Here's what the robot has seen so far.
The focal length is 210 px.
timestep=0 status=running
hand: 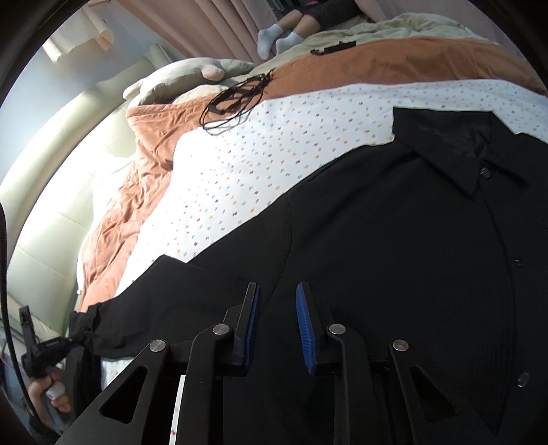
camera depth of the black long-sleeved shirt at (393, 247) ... 14.2 cm
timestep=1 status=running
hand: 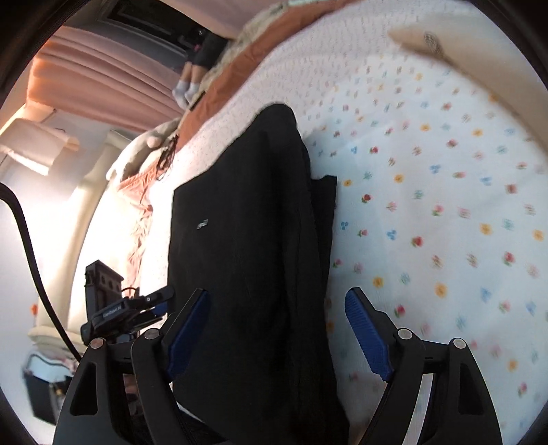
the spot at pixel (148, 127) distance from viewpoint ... 145.9 cm
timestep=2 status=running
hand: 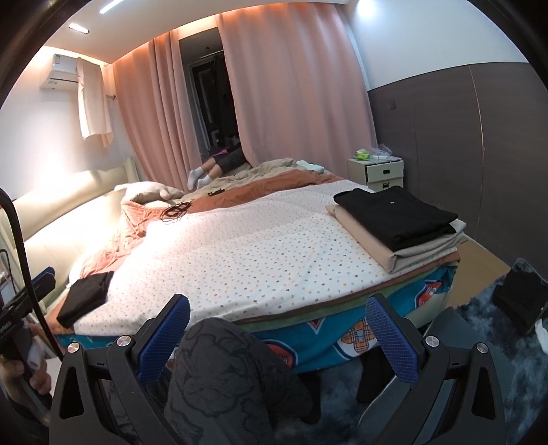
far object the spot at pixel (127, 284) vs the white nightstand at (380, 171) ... The white nightstand at (380, 171)
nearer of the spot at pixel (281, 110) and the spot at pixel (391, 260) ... The spot at pixel (391, 260)
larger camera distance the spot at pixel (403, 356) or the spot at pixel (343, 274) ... The spot at pixel (343, 274)
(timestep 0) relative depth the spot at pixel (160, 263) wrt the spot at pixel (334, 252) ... 12.0 cm
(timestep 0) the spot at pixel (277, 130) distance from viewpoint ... 39.0 cm
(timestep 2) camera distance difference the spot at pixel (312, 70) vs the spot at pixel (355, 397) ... 105.6 cm
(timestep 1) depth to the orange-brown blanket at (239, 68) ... 53.8 cm
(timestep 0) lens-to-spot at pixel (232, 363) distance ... 6.5 cm
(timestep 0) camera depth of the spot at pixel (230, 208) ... 32.2 cm
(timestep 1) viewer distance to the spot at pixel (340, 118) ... 20.7 cm
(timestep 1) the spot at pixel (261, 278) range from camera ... 13.5 cm
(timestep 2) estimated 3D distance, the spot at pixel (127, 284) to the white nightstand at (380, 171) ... 198.1 cm
